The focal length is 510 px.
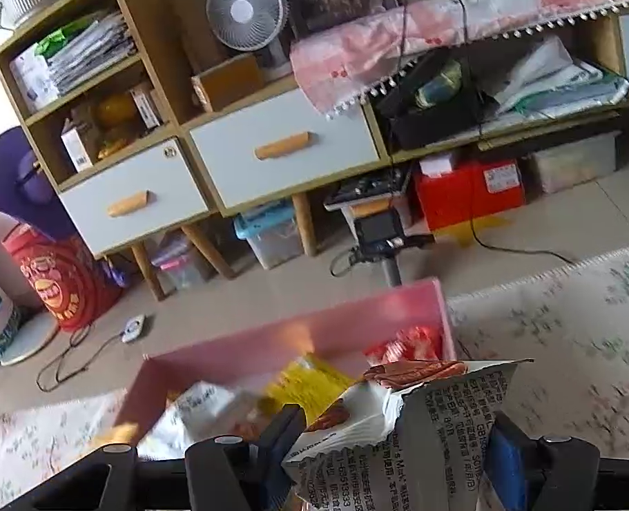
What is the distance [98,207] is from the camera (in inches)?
45.70

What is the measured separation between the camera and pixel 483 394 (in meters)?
0.109

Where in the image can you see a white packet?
(427, 463)

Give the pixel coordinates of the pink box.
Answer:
(324, 338)

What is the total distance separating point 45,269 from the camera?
1.331m

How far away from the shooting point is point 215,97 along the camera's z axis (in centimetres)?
101.5

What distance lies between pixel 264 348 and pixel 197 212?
0.809 metres

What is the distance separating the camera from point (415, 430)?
108 mm

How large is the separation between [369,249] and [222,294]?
0.460 m

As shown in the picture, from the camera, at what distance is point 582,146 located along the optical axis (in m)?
0.995

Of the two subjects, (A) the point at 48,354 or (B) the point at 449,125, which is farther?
(A) the point at 48,354

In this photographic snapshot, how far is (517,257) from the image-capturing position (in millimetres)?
931

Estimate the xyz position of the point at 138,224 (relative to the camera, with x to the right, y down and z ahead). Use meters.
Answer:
(-0.420, -0.077, 1.174)

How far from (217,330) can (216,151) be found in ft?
1.269

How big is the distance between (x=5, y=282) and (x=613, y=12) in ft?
6.484

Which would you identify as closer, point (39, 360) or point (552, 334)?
point (552, 334)

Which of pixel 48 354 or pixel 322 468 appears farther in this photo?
pixel 48 354

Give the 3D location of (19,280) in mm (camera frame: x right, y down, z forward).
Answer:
(-1063, 68, 1620)

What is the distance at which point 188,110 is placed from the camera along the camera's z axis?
109.0 cm
